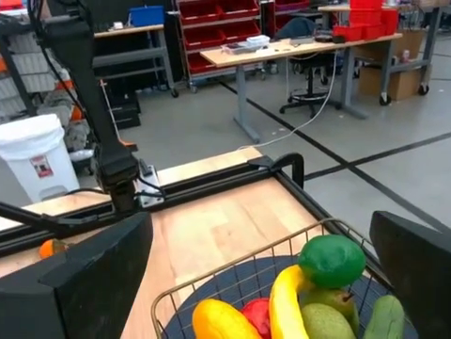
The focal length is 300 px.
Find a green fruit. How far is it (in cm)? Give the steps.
Location: (331, 257)
Endpoints: (298, 262), (365, 262)
Size in the image = 365 − 298 = 67 px
Real size ≈ 8.0 cm
Depth = focal length × real size ÷ size in the image = 300 × 8.0 ÷ 67 = 35.8 cm
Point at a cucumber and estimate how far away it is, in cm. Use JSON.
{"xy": [385, 325], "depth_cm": 31.4}
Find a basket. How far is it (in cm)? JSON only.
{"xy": [223, 282], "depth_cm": 50.7}
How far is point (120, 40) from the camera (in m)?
3.879
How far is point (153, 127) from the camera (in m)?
3.397
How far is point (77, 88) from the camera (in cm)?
55.3
